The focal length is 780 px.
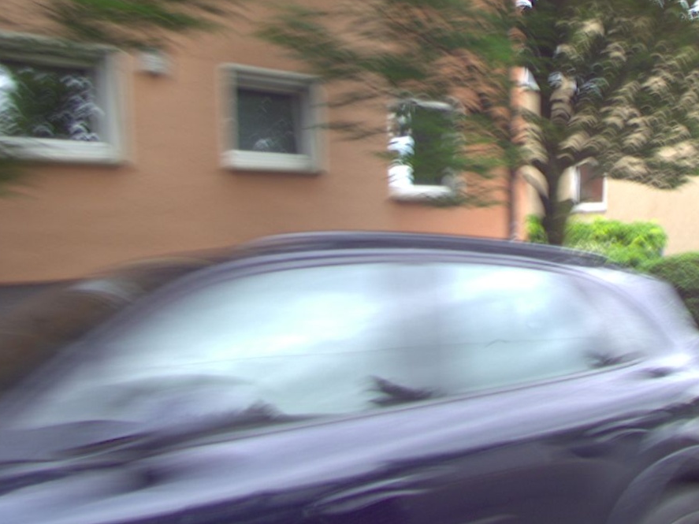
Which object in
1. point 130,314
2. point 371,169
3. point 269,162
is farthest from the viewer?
point 371,169

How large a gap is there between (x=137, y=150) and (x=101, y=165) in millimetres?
448

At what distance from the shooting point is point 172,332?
198 centimetres

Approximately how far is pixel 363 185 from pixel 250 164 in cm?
163

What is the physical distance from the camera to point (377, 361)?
400 centimetres

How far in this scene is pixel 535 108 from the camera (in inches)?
265

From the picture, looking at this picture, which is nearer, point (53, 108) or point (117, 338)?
point (117, 338)

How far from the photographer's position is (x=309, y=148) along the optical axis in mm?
10233

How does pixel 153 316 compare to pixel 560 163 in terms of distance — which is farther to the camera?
pixel 560 163

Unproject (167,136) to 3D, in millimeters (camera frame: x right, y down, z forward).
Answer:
(-1992, -1321, 8918)

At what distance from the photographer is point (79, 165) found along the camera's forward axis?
834 cm

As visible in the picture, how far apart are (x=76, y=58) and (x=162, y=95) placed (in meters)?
4.40

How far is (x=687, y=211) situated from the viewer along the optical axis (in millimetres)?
20663

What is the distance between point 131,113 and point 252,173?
1539 mm

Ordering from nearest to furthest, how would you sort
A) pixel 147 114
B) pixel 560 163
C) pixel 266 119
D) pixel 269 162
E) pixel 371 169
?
pixel 560 163, pixel 147 114, pixel 269 162, pixel 371 169, pixel 266 119

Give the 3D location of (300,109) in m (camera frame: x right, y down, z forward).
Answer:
(-0.62, -1.89, 10.27)

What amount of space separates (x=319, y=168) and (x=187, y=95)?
1.91m

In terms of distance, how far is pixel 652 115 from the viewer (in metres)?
8.21

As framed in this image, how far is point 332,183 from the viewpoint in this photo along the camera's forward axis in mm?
10263

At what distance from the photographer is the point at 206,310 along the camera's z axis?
2111 millimetres

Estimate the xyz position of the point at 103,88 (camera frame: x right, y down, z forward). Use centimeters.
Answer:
(-260, -177, 871)

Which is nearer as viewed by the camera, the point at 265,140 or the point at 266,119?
the point at 265,140

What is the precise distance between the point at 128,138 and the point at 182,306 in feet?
23.0
